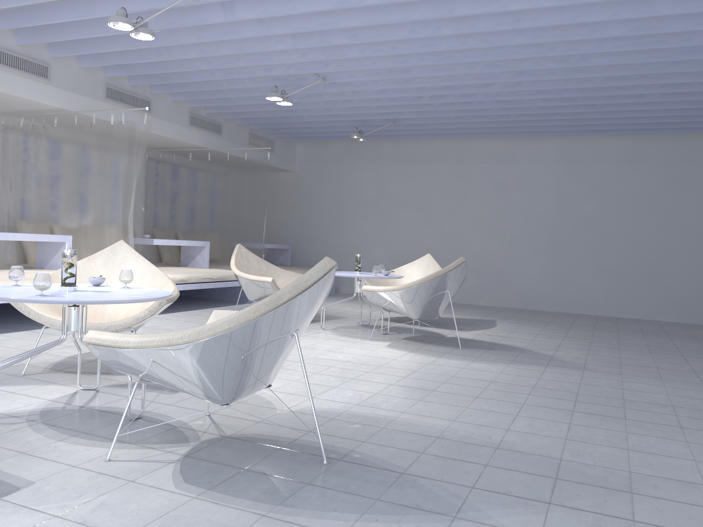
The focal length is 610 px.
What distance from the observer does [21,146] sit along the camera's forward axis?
6285 mm

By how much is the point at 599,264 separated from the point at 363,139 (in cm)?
374

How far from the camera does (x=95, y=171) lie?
5.89 metres

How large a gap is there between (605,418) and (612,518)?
126 cm

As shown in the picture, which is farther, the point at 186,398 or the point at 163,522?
the point at 186,398

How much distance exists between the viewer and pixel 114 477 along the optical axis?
78.7 inches

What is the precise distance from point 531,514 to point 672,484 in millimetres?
683

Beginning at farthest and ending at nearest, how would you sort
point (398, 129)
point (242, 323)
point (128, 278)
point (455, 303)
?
point (455, 303), point (398, 129), point (128, 278), point (242, 323)

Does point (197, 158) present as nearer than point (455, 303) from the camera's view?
Yes

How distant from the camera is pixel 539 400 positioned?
337 centimetres

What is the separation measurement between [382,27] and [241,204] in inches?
142

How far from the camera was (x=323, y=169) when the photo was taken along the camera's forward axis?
33.6 ft

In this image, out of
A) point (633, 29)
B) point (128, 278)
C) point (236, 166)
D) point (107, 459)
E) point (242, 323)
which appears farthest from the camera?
point (236, 166)

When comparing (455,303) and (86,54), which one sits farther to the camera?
(455,303)

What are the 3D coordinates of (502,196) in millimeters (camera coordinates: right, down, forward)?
(2255, -997, 9069)

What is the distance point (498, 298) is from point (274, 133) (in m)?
4.32

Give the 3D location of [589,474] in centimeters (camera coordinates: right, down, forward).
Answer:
(88, 78, 226)

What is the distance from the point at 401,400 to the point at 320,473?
1147 mm

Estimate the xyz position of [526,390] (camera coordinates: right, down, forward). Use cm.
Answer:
(104, 75, 361)

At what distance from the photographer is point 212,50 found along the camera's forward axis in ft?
18.1

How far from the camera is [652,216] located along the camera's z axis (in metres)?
8.29

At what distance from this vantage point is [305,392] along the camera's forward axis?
3.26m

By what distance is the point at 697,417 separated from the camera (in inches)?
125
